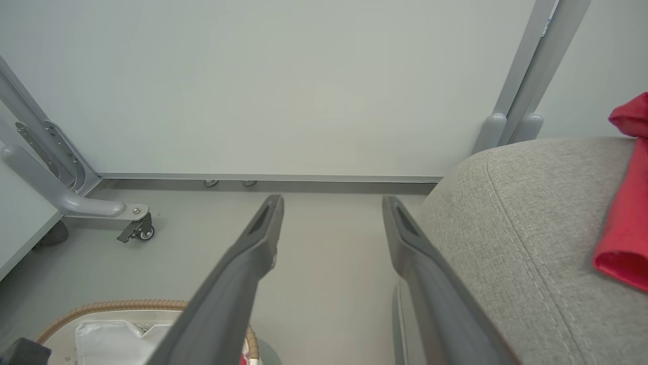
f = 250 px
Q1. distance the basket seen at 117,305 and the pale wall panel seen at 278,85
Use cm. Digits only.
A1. 40.8

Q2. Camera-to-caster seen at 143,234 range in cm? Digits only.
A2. 55.1

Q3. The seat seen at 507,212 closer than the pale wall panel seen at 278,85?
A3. yes

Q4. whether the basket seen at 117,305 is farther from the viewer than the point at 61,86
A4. no

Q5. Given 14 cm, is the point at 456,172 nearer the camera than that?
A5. no

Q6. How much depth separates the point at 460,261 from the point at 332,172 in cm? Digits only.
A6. 38.8

